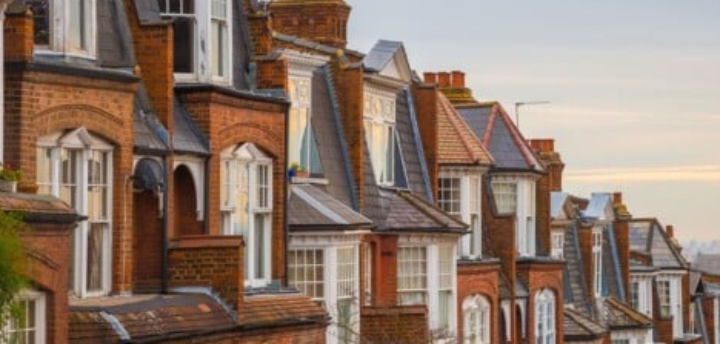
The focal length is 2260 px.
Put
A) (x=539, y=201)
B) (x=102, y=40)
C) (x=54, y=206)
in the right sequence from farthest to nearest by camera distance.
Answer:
(x=539, y=201)
(x=102, y=40)
(x=54, y=206)

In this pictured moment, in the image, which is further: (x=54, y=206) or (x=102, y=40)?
(x=102, y=40)

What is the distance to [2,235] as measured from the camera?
24.3 meters

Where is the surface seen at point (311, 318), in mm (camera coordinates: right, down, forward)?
(-772, 2341, 36056)

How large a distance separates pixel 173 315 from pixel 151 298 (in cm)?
89

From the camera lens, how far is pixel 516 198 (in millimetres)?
59476

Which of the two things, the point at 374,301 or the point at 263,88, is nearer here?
the point at 263,88

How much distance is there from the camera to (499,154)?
59.5m

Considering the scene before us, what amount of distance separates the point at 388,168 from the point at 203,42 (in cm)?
1464

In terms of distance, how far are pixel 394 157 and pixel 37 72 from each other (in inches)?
847

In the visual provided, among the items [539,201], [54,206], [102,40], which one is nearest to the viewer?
[54,206]

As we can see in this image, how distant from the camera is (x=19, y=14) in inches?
1129

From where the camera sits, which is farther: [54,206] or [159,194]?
[159,194]

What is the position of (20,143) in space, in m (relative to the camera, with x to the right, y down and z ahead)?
(-4.34, -0.36, 28.92)

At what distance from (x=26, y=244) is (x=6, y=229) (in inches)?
43.9

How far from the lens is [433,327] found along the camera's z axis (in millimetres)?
48420

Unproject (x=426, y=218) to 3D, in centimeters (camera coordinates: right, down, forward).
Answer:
(142, 100, 4820)

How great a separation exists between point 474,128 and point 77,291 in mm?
30867

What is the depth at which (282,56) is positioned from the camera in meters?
37.6

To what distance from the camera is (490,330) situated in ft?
177

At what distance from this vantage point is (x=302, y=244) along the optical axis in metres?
40.3

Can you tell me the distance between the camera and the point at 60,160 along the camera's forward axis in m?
30.3

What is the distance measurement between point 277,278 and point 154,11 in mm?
5818
